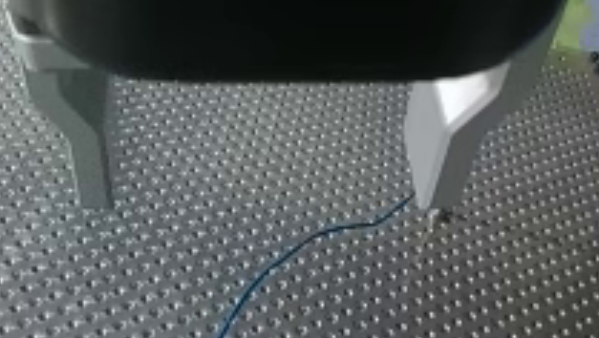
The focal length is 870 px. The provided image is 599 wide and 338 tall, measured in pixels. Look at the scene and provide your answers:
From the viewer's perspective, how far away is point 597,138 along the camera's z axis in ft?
3.040

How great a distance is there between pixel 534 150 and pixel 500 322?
26.2cm

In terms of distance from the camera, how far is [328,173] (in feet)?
2.527

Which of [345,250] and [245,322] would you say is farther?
[345,250]

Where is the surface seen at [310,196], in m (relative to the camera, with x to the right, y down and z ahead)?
(0.009, 0.023, 0.736)

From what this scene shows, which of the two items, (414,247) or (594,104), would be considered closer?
(414,247)

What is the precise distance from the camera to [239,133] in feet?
2.589

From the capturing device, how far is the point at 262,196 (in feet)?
2.366

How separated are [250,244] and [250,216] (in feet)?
0.114

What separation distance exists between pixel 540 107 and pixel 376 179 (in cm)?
26.5

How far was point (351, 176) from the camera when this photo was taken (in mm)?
776

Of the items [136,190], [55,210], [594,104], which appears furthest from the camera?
[594,104]

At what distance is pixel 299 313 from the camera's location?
623 millimetres

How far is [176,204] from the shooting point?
2.259 ft

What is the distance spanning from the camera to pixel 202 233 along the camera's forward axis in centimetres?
66.6

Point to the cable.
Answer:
(236,307)

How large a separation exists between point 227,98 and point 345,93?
0.129 metres

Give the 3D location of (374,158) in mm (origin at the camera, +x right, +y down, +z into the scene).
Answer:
(67, -9, 803)
